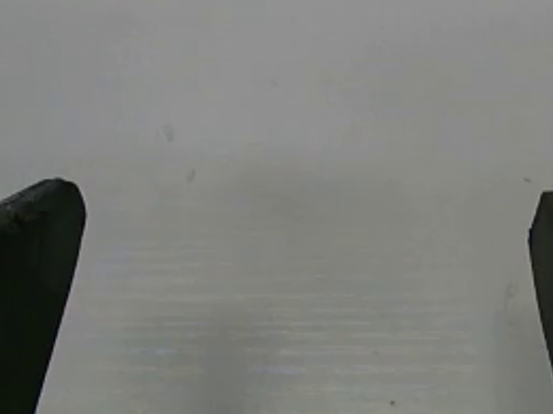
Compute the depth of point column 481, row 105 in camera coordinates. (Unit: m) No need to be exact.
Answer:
about 0.23 m
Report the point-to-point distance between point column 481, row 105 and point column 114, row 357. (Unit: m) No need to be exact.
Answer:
about 0.12 m
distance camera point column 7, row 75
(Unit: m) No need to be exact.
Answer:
about 0.26 m
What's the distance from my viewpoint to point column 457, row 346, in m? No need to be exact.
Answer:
about 0.21 m
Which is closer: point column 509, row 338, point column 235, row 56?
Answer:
point column 509, row 338
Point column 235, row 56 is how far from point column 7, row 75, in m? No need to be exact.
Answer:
about 0.07 m
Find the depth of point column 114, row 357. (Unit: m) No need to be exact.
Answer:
about 0.22 m
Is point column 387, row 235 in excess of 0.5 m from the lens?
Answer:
no
